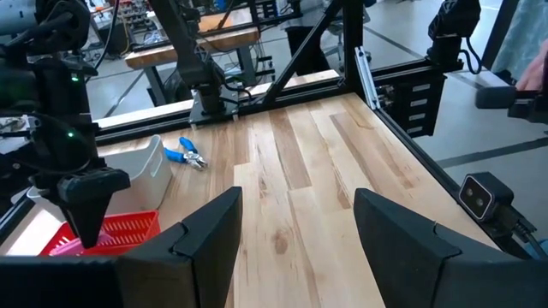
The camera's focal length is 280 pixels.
To push the red slotted plastic basket near (132, 227) off the farther of the photo's left and right edges, which side of it do I poke, right or left?
=> left
Which way does the pink rubber eraser block near (73, 247) travel if it's shoved inward, toward the photo's middle, left or right?
=> right
Which side of the red slotted plastic basket near (132, 227) would you tap to send it away from the middle of the picture, right or left?
=> right
